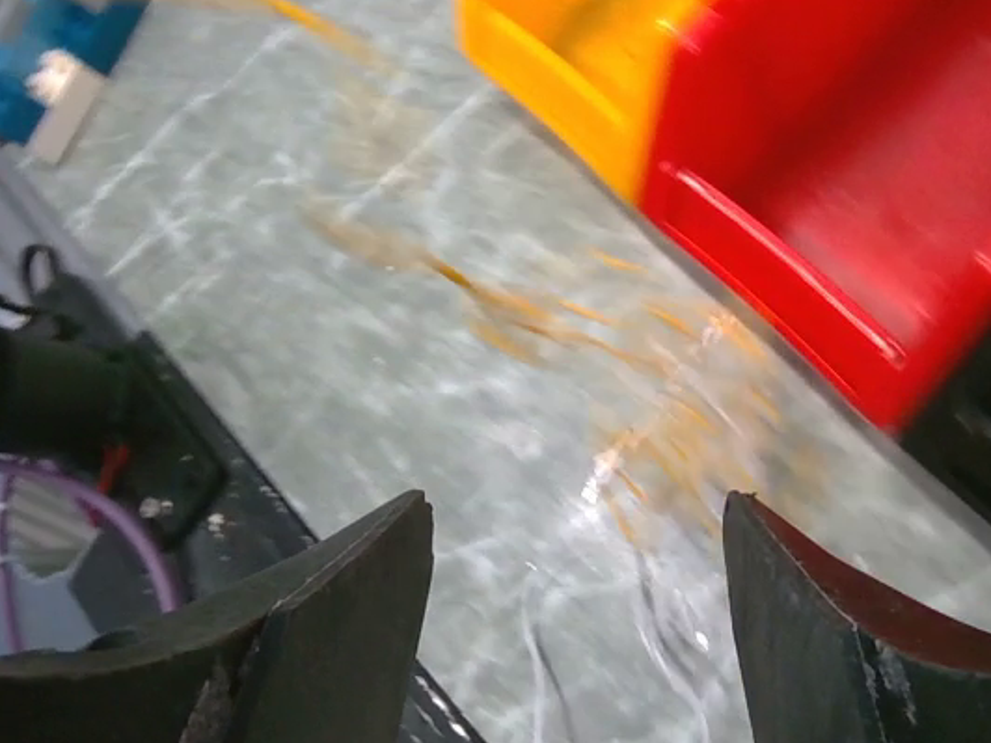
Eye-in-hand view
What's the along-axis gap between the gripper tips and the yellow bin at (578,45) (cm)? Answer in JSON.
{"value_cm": 25.0}

